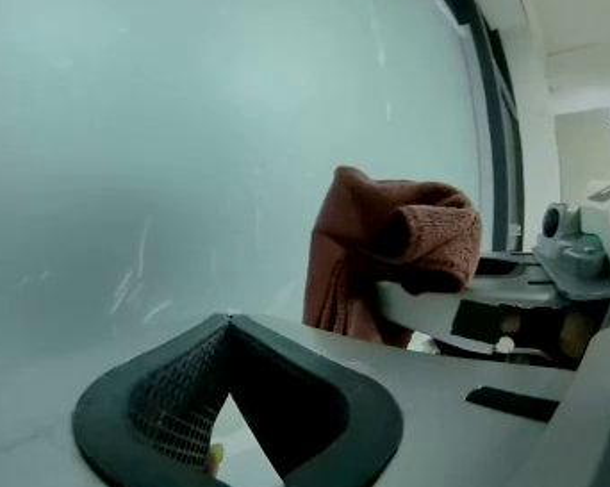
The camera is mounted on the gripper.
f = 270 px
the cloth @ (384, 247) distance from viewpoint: 157 mm
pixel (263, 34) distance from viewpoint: 293 mm
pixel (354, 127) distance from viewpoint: 441 mm
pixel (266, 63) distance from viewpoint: 302 mm
